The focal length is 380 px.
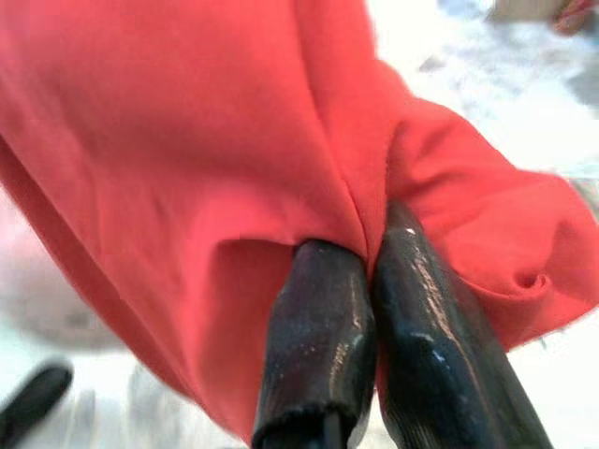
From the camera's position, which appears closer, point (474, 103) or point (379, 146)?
point (379, 146)

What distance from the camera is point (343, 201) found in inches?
2.65

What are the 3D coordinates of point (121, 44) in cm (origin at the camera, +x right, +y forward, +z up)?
(-3.6, 7.6, 3.5)

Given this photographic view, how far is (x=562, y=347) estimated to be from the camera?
746 millimetres

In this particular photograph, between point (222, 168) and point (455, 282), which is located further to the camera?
point (222, 168)

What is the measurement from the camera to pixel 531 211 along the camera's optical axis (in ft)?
0.28

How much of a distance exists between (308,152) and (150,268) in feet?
0.31

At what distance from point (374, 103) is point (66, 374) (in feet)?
2.58

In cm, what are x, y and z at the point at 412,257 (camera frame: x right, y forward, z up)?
(1.9, 6.4, -0.6)

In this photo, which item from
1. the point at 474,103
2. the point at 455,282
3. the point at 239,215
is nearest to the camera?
the point at 455,282

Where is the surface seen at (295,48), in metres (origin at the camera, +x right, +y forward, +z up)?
(-0.001, 0.069, 0.031)

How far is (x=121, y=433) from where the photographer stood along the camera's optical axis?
641 mm

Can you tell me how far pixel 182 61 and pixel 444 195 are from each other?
0.07 m

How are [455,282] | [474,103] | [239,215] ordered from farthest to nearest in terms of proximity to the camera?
1. [474,103]
2. [239,215]
3. [455,282]

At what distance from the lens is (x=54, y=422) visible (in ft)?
2.11

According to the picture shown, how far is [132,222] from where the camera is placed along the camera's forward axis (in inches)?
5.39

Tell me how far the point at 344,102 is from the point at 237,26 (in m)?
0.02

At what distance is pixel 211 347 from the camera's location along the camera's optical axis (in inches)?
4.30

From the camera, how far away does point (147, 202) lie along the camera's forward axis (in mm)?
123

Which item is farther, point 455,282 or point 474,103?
point 474,103

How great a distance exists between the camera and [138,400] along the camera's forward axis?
665 millimetres

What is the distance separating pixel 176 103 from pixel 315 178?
3.3 centimetres

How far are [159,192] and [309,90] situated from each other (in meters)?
0.06
